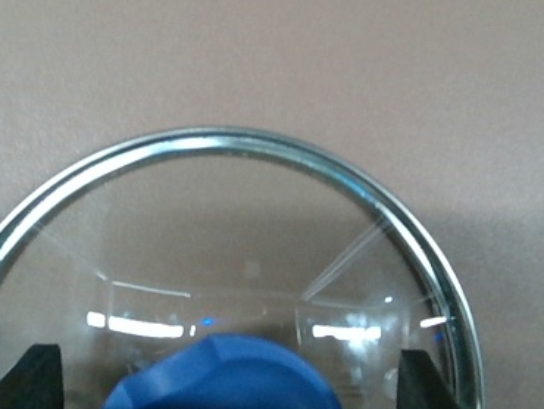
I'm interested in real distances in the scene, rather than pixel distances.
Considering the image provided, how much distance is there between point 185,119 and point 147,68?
0.072ft

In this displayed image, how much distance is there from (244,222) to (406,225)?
55mm

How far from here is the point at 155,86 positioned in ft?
0.62

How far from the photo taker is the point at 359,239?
196mm

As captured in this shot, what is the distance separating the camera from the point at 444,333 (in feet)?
0.64

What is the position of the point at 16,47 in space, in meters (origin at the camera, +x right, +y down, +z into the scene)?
(-0.085, -0.052, 0.185)

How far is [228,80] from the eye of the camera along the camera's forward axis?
193 mm

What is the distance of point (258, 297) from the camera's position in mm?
192

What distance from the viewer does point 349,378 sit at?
0.634ft

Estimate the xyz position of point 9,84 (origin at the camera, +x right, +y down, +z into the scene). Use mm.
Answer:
(-87, -40, 185)

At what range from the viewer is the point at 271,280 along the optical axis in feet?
0.63

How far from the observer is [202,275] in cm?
19.0

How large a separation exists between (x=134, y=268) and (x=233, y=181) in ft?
0.14

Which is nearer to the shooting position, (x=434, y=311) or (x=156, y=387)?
(x=156, y=387)

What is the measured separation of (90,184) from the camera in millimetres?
186

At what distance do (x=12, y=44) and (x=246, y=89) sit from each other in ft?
0.26

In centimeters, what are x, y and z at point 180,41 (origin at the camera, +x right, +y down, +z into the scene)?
(-3.2, -5.6, 19.2)

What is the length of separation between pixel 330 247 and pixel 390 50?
7.3cm

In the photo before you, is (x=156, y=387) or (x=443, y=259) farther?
(x=443, y=259)

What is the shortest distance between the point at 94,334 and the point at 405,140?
12.3 centimetres

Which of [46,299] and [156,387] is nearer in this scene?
[156,387]
